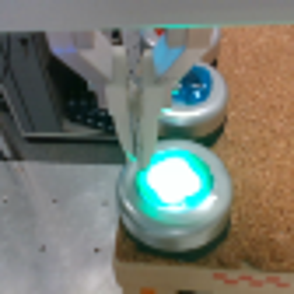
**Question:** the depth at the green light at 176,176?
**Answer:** 21.2 cm

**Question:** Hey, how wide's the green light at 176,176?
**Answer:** 4.2 cm

